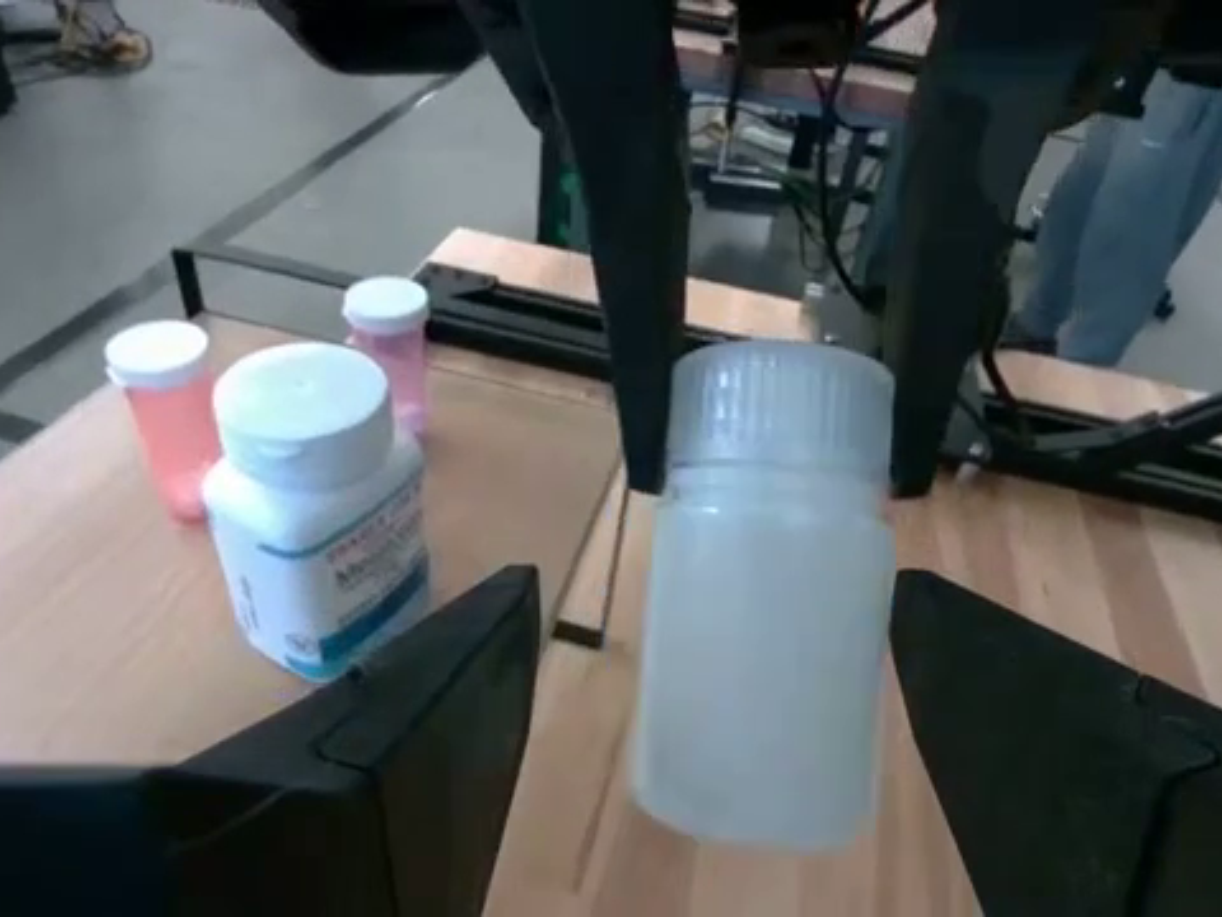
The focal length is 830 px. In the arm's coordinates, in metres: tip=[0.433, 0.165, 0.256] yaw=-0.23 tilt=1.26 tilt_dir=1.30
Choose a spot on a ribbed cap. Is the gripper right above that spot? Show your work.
Ribbed cap: at (780, 408)
Where the gripper would land: (733, 609)
Gap right in the picture ≈ 0.005 m
Gap up in the picture ≈ 0.019 m
Picture right, in the arm's axes = (cos(yaw), sin(yaw)) = (cos(-0.23), sin(-0.23)) = (0.974, -0.228)
Picture up, in the arm's axes = (-sin(yaw), cos(yaw)) = (0.228, 0.974)
Move = gap right · picture right + gap up · picture up = 0.005 · (0.974, -0.228) + 0.019 · (0.228, 0.974) = (0.009, 0.017) m
Goal = tip + move = (0.433, 0.165) + (0.009, 0.017) = (0.442, 0.182) m
Distance to move = √(0.009² + 0.017²) = 0.019 m
Lined up (within 0.02 m)? 0.019 < 0.02, so yes
